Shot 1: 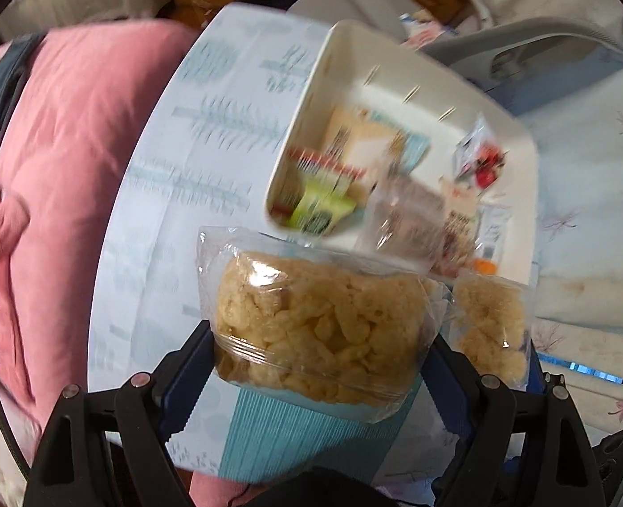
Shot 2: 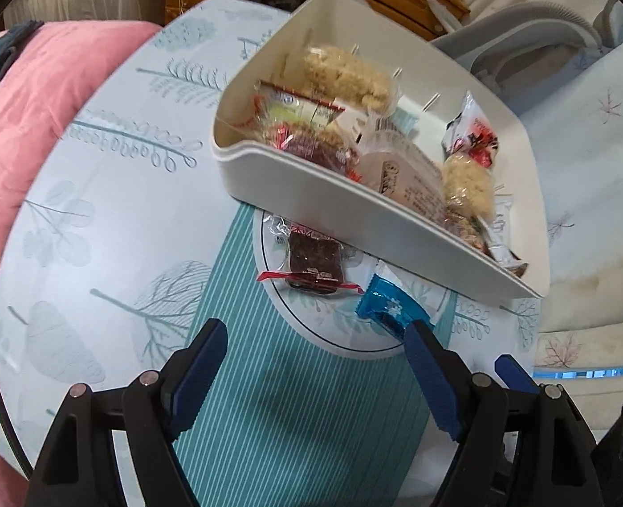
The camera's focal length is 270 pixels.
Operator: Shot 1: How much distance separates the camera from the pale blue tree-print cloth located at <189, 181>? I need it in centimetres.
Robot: 27.8 centimetres.
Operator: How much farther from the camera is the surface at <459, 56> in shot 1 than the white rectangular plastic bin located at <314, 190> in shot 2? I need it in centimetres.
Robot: 19.7 centimetres.
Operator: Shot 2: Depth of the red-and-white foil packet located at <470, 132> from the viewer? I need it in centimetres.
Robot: 24.6 centimetres.
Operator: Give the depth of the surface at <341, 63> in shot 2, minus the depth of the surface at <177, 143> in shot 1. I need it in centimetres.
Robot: -7.1 centimetres.
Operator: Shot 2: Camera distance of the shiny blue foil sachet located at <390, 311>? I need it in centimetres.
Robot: 19.8 centimetres.
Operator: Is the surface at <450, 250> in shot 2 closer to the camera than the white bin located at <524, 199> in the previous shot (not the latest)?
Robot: Yes.
